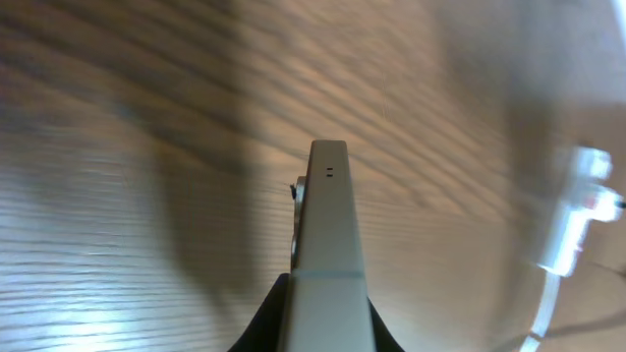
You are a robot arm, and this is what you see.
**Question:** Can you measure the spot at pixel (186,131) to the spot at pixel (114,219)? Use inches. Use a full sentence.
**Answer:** The estimated distance from the spot at pixel (114,219) to the spot at pixel (186,131) is 1.8 inches.

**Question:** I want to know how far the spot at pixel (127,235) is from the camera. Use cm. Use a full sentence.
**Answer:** From the viewpoint of this photo, the spot at pixel (127,235) is 14.1 centimetres away.

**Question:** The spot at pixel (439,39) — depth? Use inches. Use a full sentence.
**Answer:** In this image, the depth of the spot at pixel (439,39) is roughly 9.5 inches.

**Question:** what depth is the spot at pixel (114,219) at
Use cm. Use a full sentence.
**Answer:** In this image, the depth of the spot at pixel (114,219) is roughly 13.6 centimetres.

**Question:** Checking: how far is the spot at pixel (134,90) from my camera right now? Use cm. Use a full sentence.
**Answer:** The spot at pixel (134,90) is at a depth of 13.1 centimetres.

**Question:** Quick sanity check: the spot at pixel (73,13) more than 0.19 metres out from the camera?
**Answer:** No.

